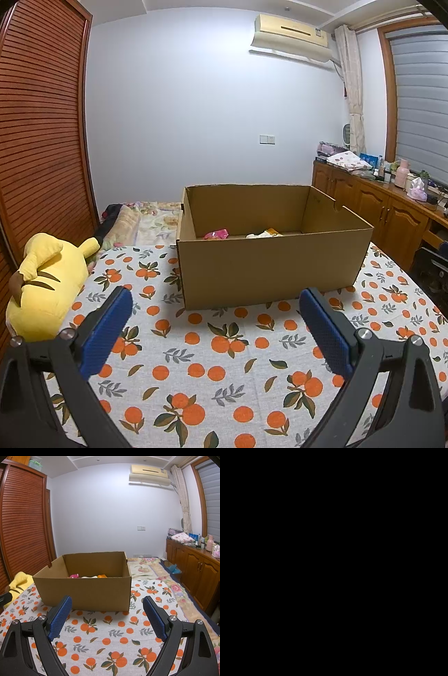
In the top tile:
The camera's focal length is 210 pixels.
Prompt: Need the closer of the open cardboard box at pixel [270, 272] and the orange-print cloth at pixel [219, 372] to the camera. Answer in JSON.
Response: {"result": "orange-print cloth"}

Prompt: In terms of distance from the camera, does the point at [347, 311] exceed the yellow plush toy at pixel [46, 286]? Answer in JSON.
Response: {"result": false}

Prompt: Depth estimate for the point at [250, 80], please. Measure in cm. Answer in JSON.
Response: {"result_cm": 176.9}

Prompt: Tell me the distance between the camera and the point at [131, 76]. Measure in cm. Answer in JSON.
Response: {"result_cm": 156.3}

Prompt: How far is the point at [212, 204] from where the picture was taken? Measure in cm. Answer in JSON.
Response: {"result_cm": 46.9}

